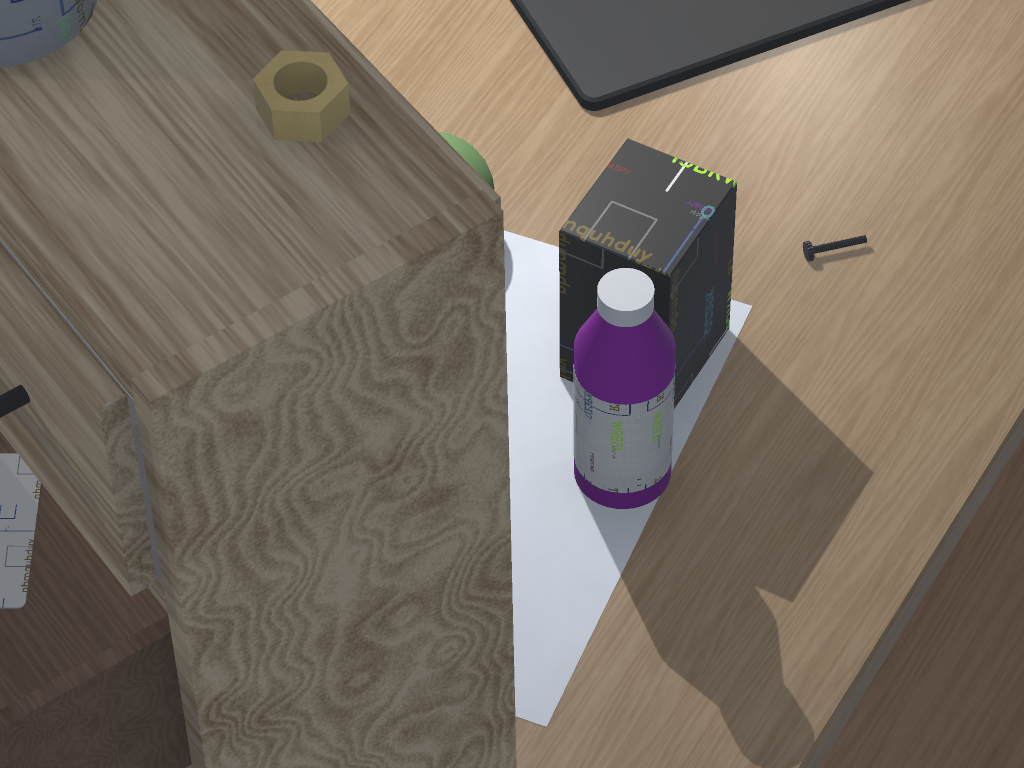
### How far away from the viewer does the box at 658,240 sit, in meters? No need to be exact. Leave out the unit.
1.9

### Quick one: depth of the nut at 298,79, in meters? No need to be exact. Leave out the unit.
1.3

### Estimate how far from the lens the bolt at 830,246 is. I need it in meters. No need to be exact. Leave out the unit.
2.0

### The bottle at 624,395 — depth, in meters? No need to be exact. Leave out the unit.
1.8

### Camera-to-spot at pixel 999,185 range, in meters? No need to be exact. Leave out the unit.
2.1

### What's the z-distance of the spot at pixel 794,557 from the camera, in meters? No need to be exact. Leave out the unit.
1.9

